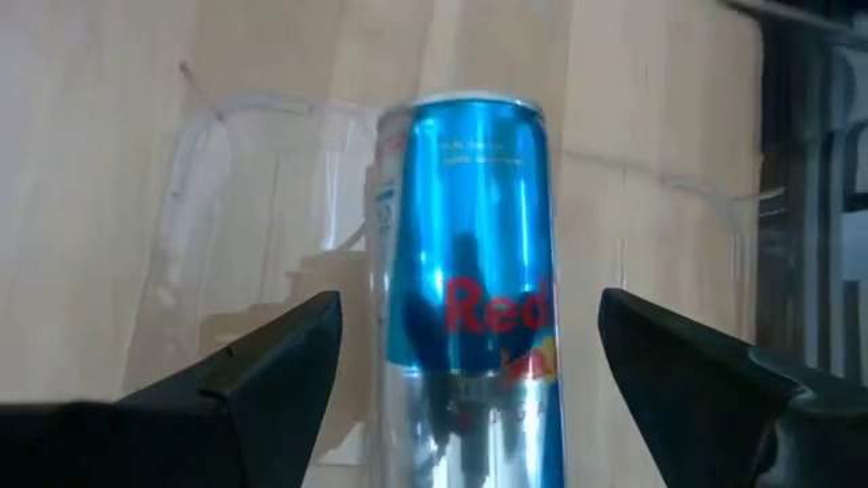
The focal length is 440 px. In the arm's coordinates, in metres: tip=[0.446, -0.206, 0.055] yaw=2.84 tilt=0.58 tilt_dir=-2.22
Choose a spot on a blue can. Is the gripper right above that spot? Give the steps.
Blue can: at (467, 271)
Where the gripper would land: (474, 315)
Error right in the picture: about -0.006 m
Error up in the picture: about 0.010 m
Picture right, in the arm's axes = (cos(yaw), sin(yaw)) = (cos(2.84), sin(2.84)) = (-0.955, 0.297)
Picture up, in the arm's axes = (-sin(yaw), cos(yaw)) = (-0.297, -0.955)
Move = error right * picture right + error up * picture up = -0.006 * (-0.955, 0.297) + 0.010 * (-0.297, -0.955) = (0.003, -0.011) m
Goal = tip + move = (0.446, -0.206) + (0.003, -0.011) = (0.449, -0.217) m
Length of the move = sqrt(0.003^2 + (-0.011)^2) = 0.011 m
Lined up (within 0.02 m)? 0.011 < 0.02, so yes
